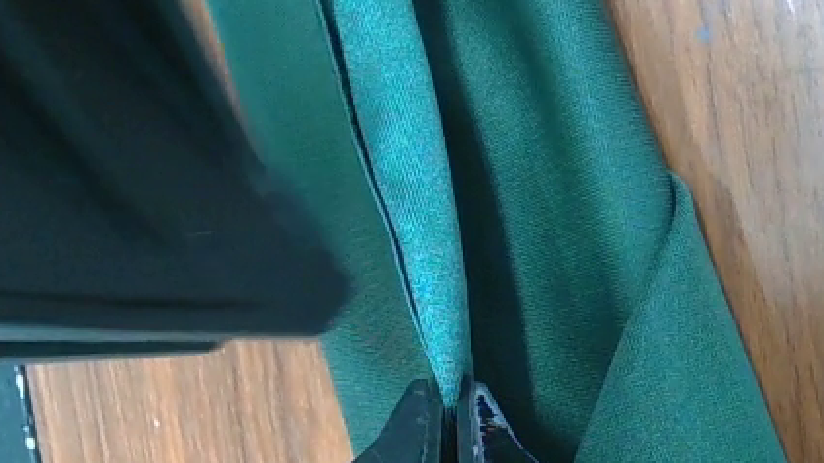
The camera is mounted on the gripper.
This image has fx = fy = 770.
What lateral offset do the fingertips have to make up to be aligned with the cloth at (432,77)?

0.4cm to the left

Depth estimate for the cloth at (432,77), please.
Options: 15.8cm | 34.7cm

15.8cm

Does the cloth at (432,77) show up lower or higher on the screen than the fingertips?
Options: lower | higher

higher

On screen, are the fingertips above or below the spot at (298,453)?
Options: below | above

above

